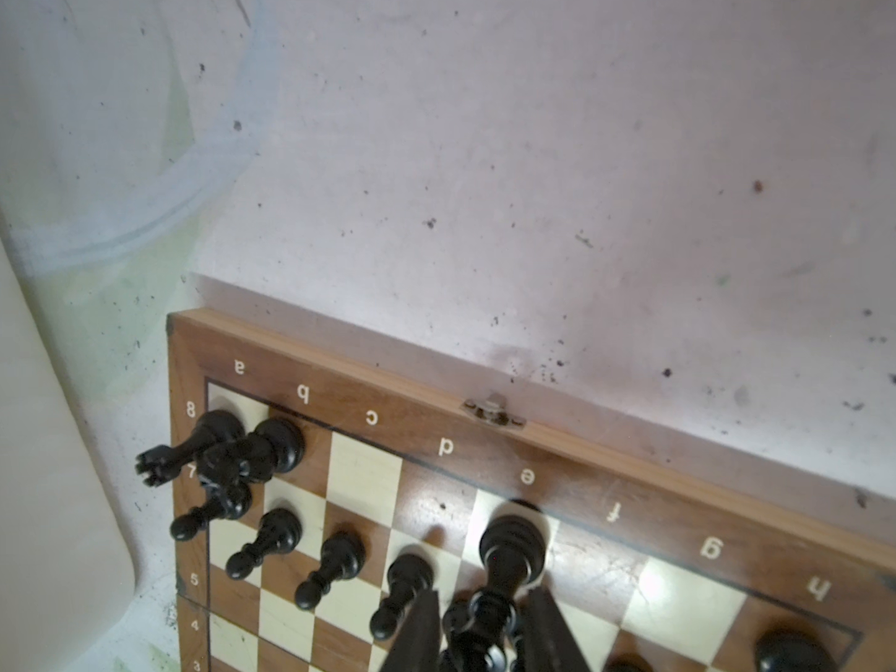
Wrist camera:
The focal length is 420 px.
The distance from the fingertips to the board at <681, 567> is 5.8cm.
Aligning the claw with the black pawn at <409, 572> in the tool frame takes 2.2cm to the left and 2.7cm down.
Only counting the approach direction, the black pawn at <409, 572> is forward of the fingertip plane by 3.2cm.
